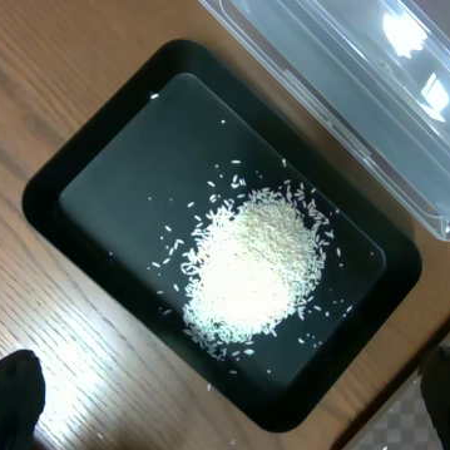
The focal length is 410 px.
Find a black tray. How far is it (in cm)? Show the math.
Position in the image: (183, 123)
Edges: (94, 115), (359, 349)
Apparent size = sqrt((359 - 94)^2 + (349 - 115)^2) = 354 px
Real size ≈ 29.5 cm
Distance = focal length * real size / apparent size = 410 * 29.5 / 354 = 34.2 cm
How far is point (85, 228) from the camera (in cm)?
33.6
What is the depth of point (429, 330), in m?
0.36
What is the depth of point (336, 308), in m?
0.35
